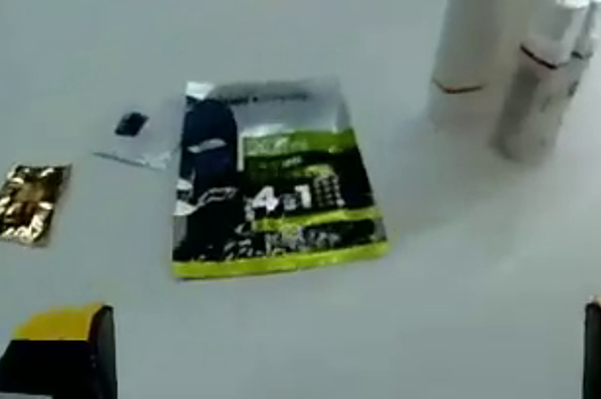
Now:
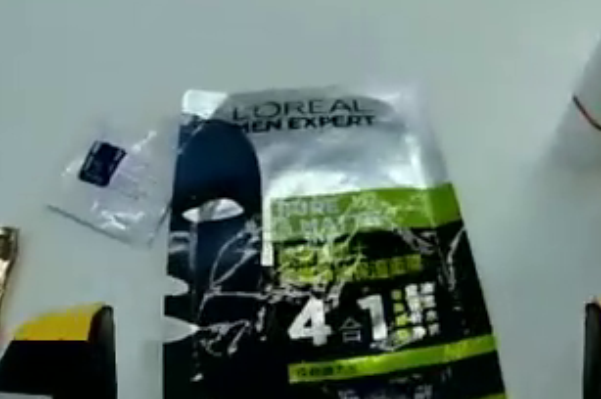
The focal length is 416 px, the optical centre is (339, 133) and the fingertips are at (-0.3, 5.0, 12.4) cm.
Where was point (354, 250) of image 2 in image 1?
[292, 161]
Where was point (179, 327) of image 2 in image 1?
[183, 207]
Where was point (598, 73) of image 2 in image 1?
[441, 51]
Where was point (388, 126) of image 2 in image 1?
[317, 99]
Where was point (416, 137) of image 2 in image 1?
[334, 105]
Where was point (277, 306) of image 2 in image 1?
[245, 191]
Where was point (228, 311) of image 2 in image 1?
[214, 196]
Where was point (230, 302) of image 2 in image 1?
[216, 192]
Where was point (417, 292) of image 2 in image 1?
[329, 182]
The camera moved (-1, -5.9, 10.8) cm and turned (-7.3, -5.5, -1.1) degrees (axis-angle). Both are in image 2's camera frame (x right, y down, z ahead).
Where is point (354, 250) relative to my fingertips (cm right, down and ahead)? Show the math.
Match in image 1: (292, 161)
Lens distortion: small
Without the rotation = (292, 161) rotated by (7.3, 5.5, 1.1) degrees = (332, 107)
Parallax in y = 107 − 250 = -143 px
Pixels from centre = 107 − 133 = -26 px
Depth = (focal length × move down − pixels from centre × move ahead) / parallax = (416 × (-5.9) − (-26) × 10.8) / (-143) = (-2454.4 − (-280.8)) / (-143) = -2173.6 / (-143) = 15.2 cm
Right of the camera = (x − centre x) × depth / focal length = (354 − 339) × 15.2 / 416 = 0.5 cm
Down from the camera = (y − centre y) × depth / focal length = (250 − 133) × 15.2 / 416 = 4.3 cm
From the fingertips = (right, down, depth) − fingertips = (0.5, 4.3, 15.2) − (-0.3, 5.0, 12.4) = (0.8, -0.7, 2.8) cm
Between the fingers? no
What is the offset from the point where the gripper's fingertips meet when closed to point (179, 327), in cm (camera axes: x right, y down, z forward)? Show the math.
Match in image 1: (183, 207)
Lens distortion: too large to triangulate
Depth by eye ≈ 13.1 cm
Right of the camera ≈ -5.8 cm
Down from the camera ≈ 7.1 cm
From the fingertips = (right, down, depth) − fingertips = (-5.8, 7.1, 13.1) − (-0.3, 5.0, 12.4) = (-5.5, 2.1, 0.7) cm
Between the fingers? no
